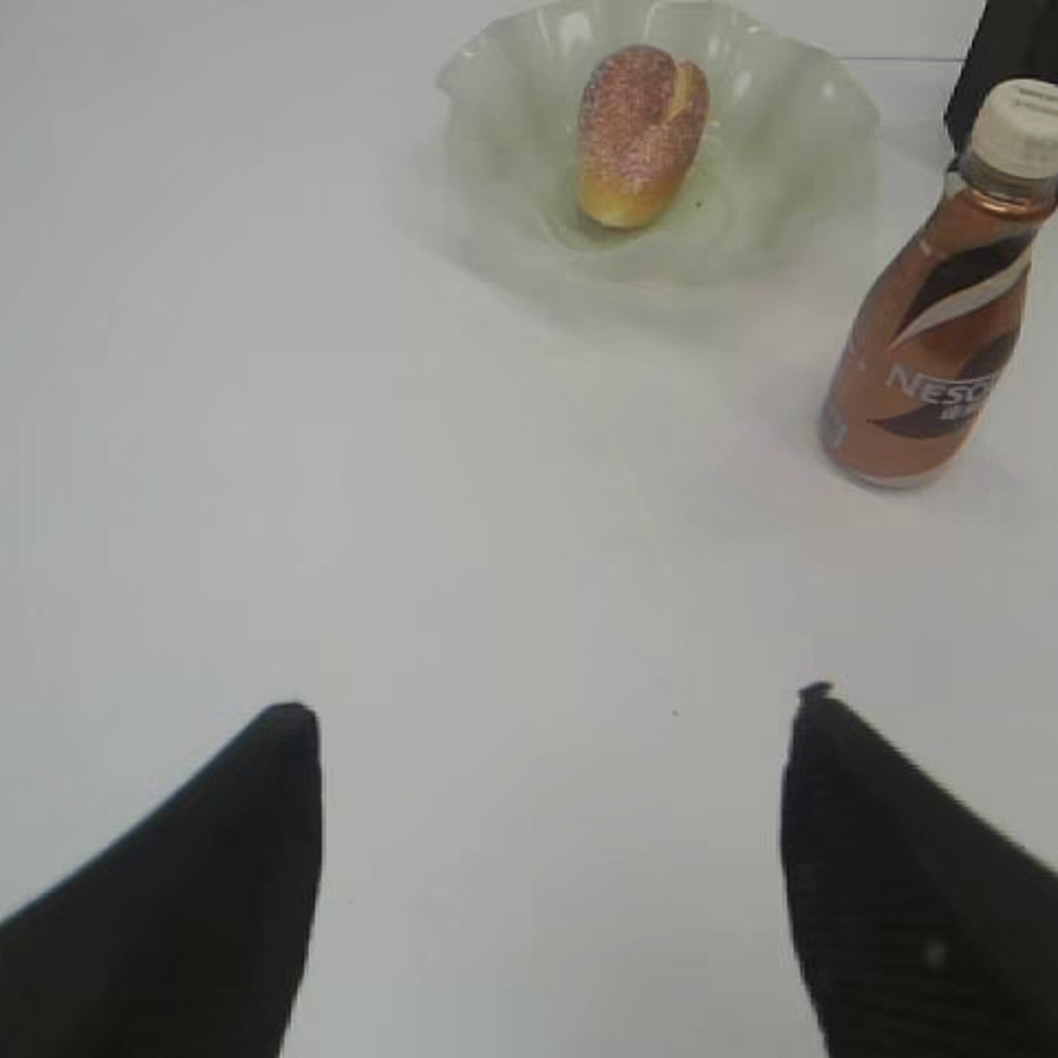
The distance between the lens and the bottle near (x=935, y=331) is 0.386 metres.
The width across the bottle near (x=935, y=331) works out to 0.046 metres.
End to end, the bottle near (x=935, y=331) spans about 0.161 metres.
